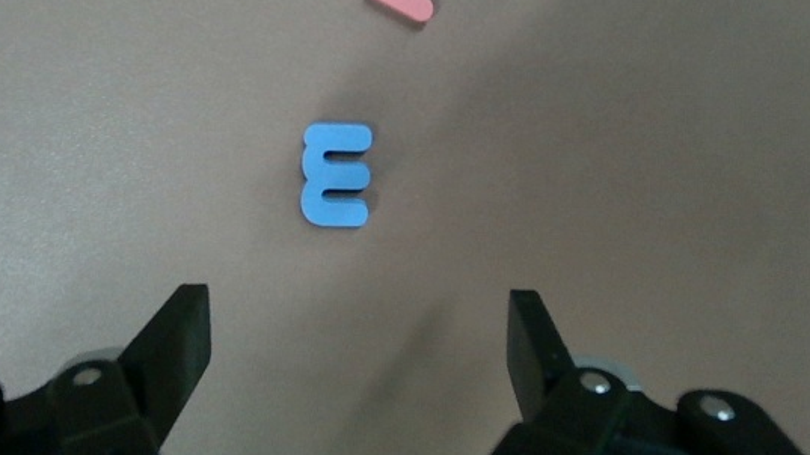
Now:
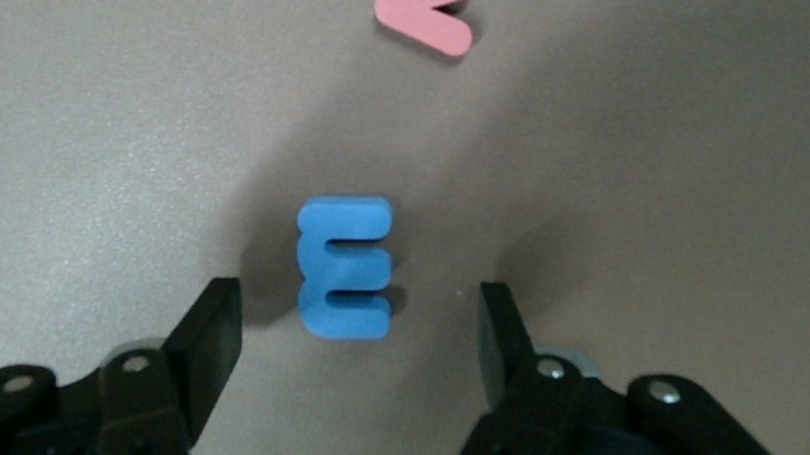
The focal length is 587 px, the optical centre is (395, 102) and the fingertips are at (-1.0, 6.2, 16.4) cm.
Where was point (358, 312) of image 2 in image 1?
[345, 206]
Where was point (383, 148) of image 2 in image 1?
[366, 87]
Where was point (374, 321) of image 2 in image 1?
[357, 213]
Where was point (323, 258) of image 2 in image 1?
[321, 165]
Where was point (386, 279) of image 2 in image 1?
[367, 181]
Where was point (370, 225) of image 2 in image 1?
[356, 142]
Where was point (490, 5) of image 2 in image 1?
out of view
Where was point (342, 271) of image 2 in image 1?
[334, 175]
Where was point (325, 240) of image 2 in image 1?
[323, 151]
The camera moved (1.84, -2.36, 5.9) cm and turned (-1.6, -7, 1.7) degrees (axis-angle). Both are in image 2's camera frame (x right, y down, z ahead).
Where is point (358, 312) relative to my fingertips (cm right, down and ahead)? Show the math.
Match in image 1: (345, 206)
Lens distortion: small
Corrected for the turn = (345, 206) rotated by (1.6, 7, -1.7) degrees = (420, 189)
Shift in y = 189 - 312 = -123 px
Pixels from centre = 189 - 102 = 87 px
Depth = (focal length × move down - pixels from centre × move ahead) / shift = (587 × (-2.36) - 87 × 5.9) / (-123) = (-1385.32 - 513.3) / (-123) = -1898.62 / (-123) = 15.4 cm
Right of the camera = (x - centre x) × depth / focal length = (358 - 395) × 15.4 / 587 = -1.0 cm
Down from the camera = (y - centre y) × depth / focal length = (312 - 102) × 15.4 / 587 = 5.5 cm
Offset = (right, down, depth) - fingertips = (-1.0, 5.5, 15.4) - (-1.0, 6.2, 16.4) = (0.0, -0.7, -1.0) cm
Between the fingers? yes
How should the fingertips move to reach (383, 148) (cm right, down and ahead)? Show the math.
Match in image 1: (366, 87)
Lens distortion: small
Corrected for the turn = (366, 87) rotated by (1.6, 7, -1.7) degrees = (437, 70)
Shift in y = 70 - 148 = -78 px
Pixels from centre = 70 - 102 = -32 px
Depth = (focal length × move down - pixels from centre × move ahead) / shift = (587 × (-2.36) - (-32) × 5.9) / (-78) = (-1385.32 - (-188.8)) / (-78) = -1196.52 / (-78) = 15.3 cm
Right of the camera = (x - centre x) × depth / focal length = (383 - 395) × 15.3 / 587 = -0.3 cm
Down from the camera = (y - centre y) × depth / focal length = (148 - 102) × 15.3 / 587 = 1.2 cm
Offset = (right, down, depth) - fingertips = (-0.3, 1.2, 15.3) - (-1.0, 6.2, 16.4) = (0.7, -5.0, -1.1) cm
Between the fingers? no
